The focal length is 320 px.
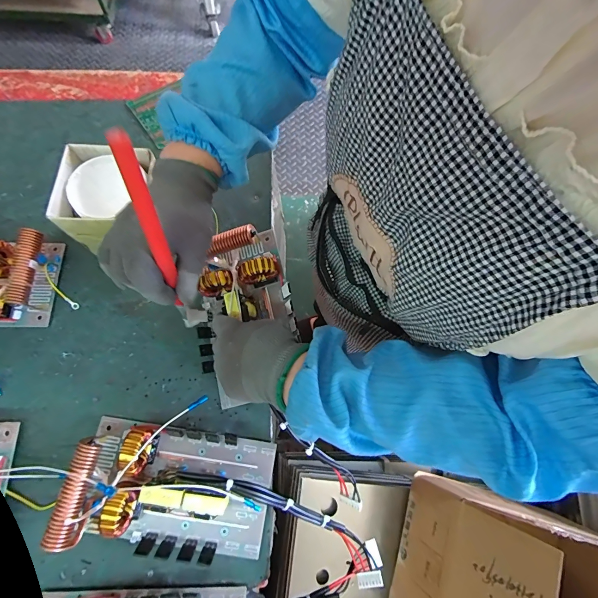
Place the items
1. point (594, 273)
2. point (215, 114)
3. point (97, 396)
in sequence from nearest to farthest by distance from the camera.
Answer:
point (594, 273)
point (215, 114)
point (97, 396)

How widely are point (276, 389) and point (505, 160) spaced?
0.227m

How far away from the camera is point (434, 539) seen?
1.762ft

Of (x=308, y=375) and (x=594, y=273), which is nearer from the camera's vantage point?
(x=594, y=273)

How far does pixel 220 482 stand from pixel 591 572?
2.419 feet

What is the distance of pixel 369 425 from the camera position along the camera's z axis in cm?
25.1

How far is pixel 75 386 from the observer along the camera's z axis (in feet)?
1.424

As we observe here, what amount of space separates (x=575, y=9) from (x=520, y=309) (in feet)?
0.399

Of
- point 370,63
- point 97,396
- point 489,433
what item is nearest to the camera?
point 370,63

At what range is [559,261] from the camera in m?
0.142

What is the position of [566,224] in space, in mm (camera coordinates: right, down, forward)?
(112, -31, 135)

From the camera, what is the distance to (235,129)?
0.989 feet

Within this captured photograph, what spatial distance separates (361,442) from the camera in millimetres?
282

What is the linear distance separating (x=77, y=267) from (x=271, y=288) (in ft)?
0.983

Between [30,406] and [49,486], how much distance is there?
0.107 metres

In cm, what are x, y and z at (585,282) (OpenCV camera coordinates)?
(12.2, -0.7, 13.7)

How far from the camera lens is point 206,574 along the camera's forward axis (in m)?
0.381

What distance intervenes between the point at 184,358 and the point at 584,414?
0.412 m

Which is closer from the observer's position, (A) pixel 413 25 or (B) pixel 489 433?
(A) pixel 413 25

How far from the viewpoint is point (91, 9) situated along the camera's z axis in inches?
68.56

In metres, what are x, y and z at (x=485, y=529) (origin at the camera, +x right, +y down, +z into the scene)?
(0.285, 0.353, 0.491)

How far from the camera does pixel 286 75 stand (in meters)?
0.321

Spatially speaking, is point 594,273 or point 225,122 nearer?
point 594,273
